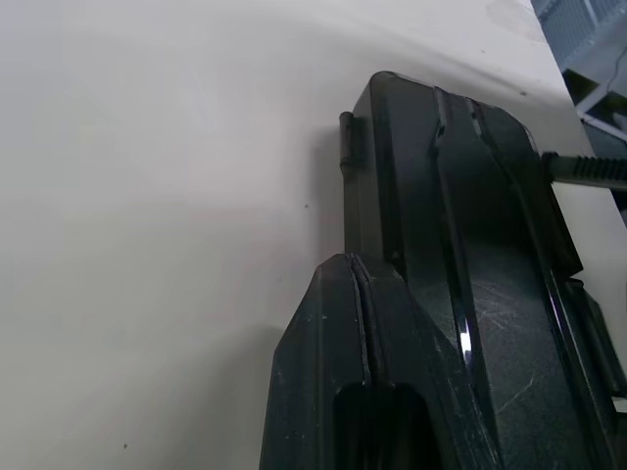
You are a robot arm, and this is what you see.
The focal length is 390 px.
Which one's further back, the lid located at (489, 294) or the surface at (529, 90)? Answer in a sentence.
The surface at (529, 90) is more distant.
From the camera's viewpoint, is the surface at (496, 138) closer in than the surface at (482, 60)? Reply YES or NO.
YES
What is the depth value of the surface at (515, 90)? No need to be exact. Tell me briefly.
Maybe 249 millimetres.
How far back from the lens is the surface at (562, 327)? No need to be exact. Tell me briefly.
110 millimetres, roughly.
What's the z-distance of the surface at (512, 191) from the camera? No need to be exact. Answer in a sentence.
That's 132 millimetres.
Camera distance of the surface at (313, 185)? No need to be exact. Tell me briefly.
144 millimetres from the camera.
